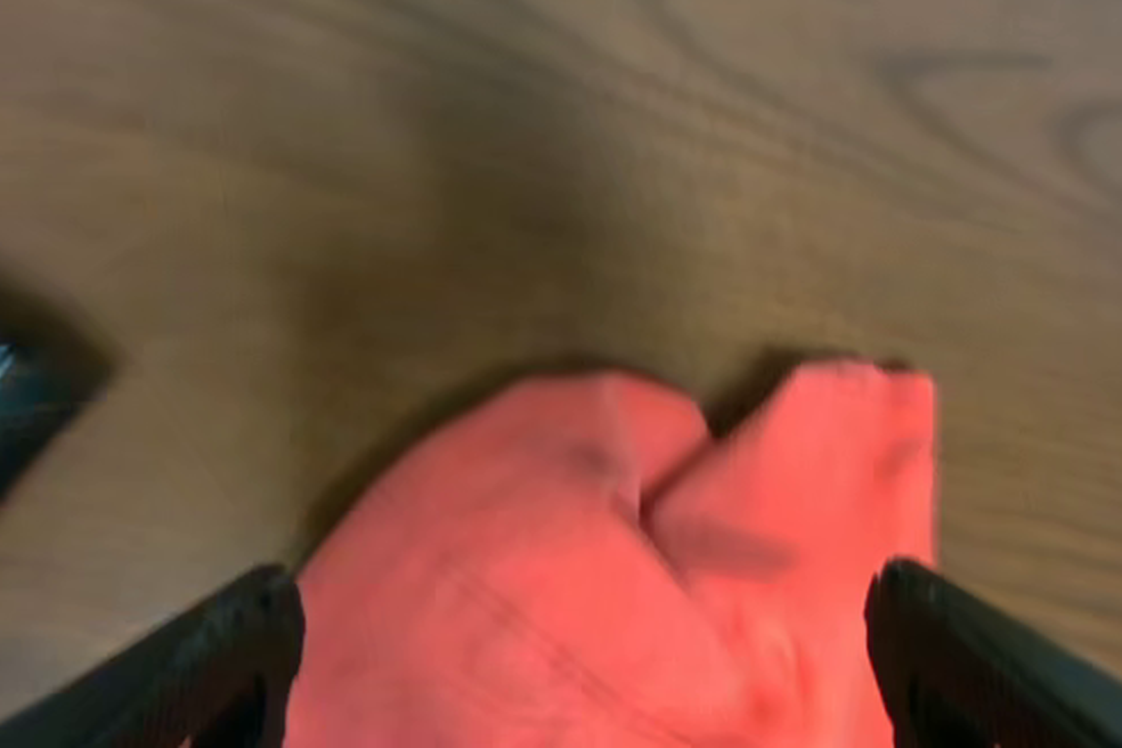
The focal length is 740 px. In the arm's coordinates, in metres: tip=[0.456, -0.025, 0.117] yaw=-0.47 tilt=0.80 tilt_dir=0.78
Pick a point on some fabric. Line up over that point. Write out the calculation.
Fabric: at (589, 580)
Going straight down, the gripper lands at: (453, 578)
Offset right in the picture: about 0.038 m
Offset up in the picture: about -0.001 m
Picture right, in the arm's axes = (cos(yaw), sin(yaw)) = (cos(-0.47), sin(-0.47)) = (0.892, -0.453)
Picture up, in the arm's axes = (-sin(yaw), cos(yaw)) = (0.453, 0.892)
Move = offset right * picture right + offset up * picture up = 0.038 * (0.892, -0.453) + (-0.001) * (0.453, 0.892) = (0.033, -0.018) m
Target = tip + move = (0.456, -0.025) + (0.033, -0.018) = (0.489, -0.043) m
Distance to move = sqrt(0.033^2 + (-0.018)^2) = 0.038 m
Already lined up (within 0.02 m)? 0.038 >= 0.02, so no
